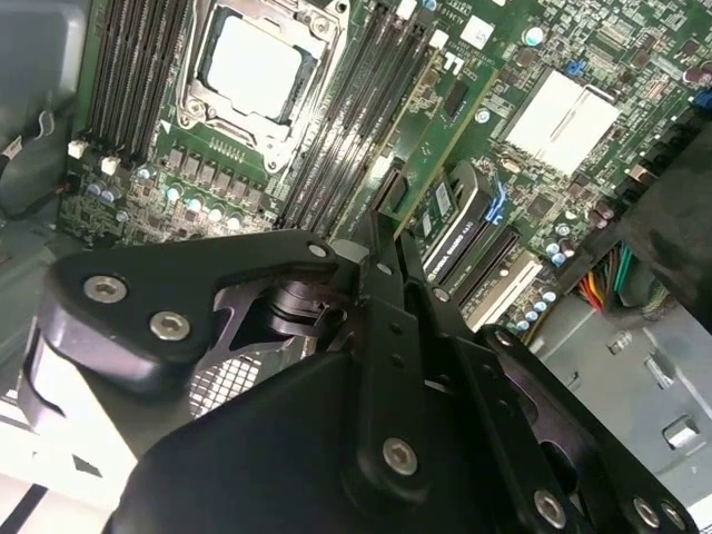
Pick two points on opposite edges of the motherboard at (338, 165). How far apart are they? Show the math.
Actual size ≈ 35.3 cm
Edge pixels: (68, 165), (654, 165)
Apparent size = 654 - 68 = 586 px
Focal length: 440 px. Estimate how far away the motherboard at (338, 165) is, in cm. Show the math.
Distance = focal length × actual size / apparent size = 440 × 35.3 / 586 = 26.5 cm
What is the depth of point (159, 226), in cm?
29.5
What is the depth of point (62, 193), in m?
0.282
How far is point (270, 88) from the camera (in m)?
0.237
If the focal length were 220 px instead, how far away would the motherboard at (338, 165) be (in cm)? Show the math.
Distance = focal length × actual size / apparent size = 220 × 35.3 / 586 = 13.3 cm
